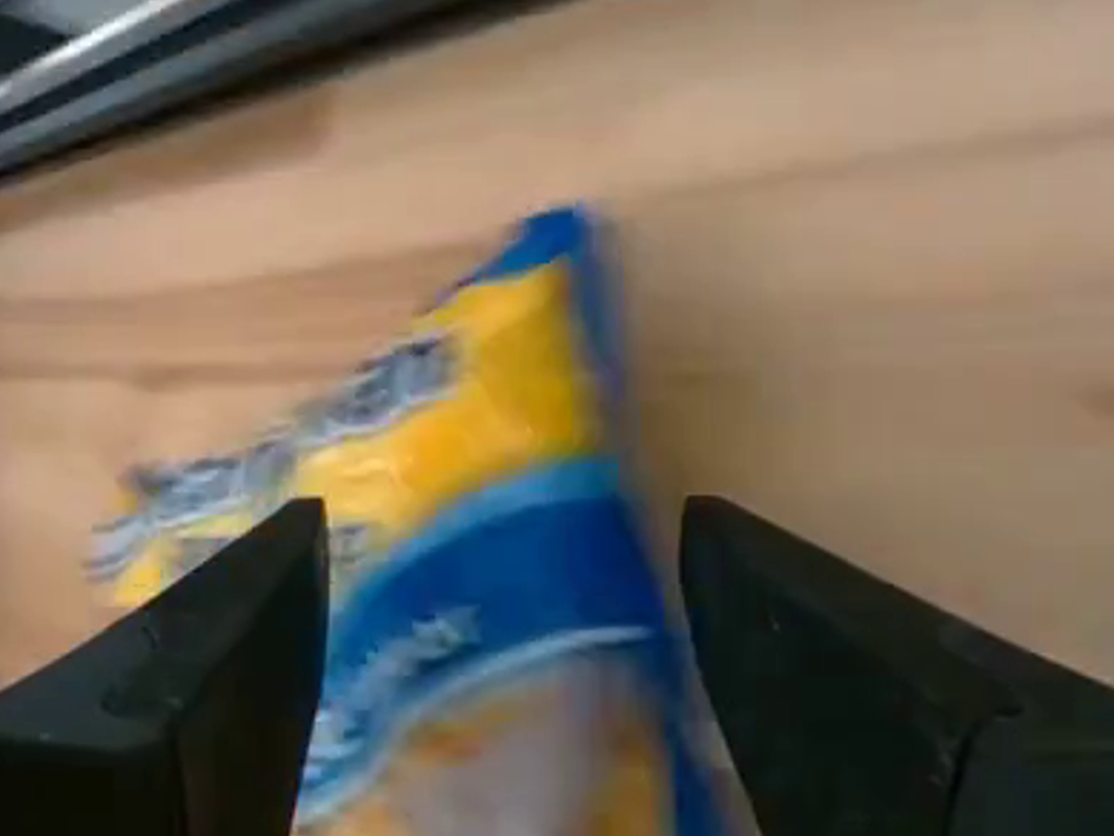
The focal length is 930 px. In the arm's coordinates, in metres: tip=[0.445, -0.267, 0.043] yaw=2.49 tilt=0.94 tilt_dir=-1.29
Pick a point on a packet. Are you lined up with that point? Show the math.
Packet: at (436, 539)
Going straight down, the gripper lands at: (537, 529)
Error right in the image ≈ -0.013 m
Error up in the image ≈ -0.001 m
Image right, in the arm's axes = (cos(yaw), sin(yaw)) = (cos(2.49), sin(2.49)) = (-0.795, 0.606)
Image up, in the arm's axes = (-sin(yaw), cos(yaw)) = (-0.606, -0.795)
Move = error right × image right + error up × image up = -0.013 × (-0.795, 0.606) + (-0.001) × (-0.606, -0.795) = (0.011, -0.007) m
Target = tip + move = (0.445, -0.267) + (0.011, -0.007) = (0.456, -0.274) m
Distance to move = √(0.011² + (-0.007)²) = 0.013 m
Lined up (within 0.02 m)? 0.013 < 0.02, so yes
